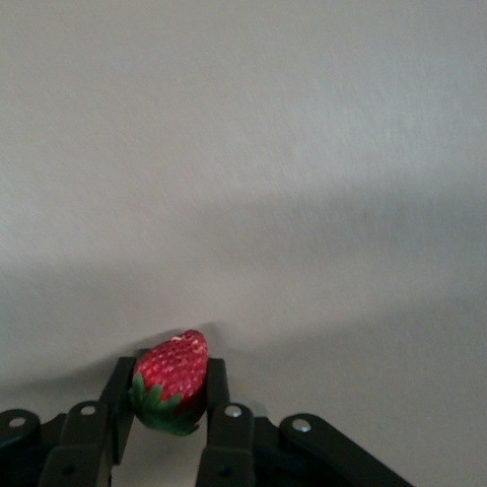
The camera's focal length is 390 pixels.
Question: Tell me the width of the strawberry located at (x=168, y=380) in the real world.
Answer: Roughly 27 mm.

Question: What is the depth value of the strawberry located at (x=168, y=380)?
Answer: Looks like 135 mm.

